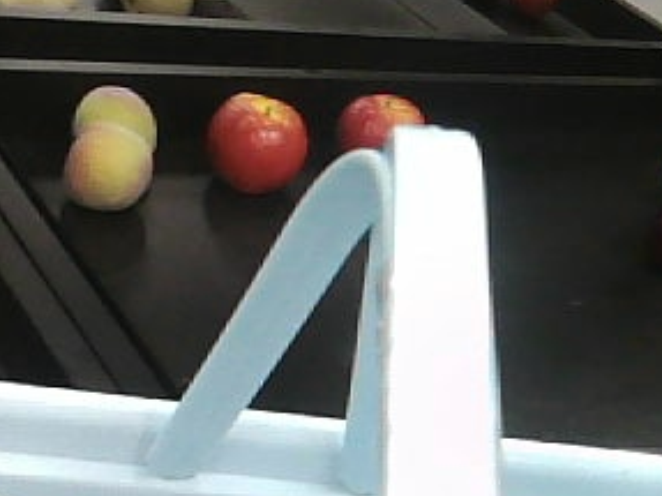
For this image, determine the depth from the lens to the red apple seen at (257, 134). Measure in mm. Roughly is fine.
1067
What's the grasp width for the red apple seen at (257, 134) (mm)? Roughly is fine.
93
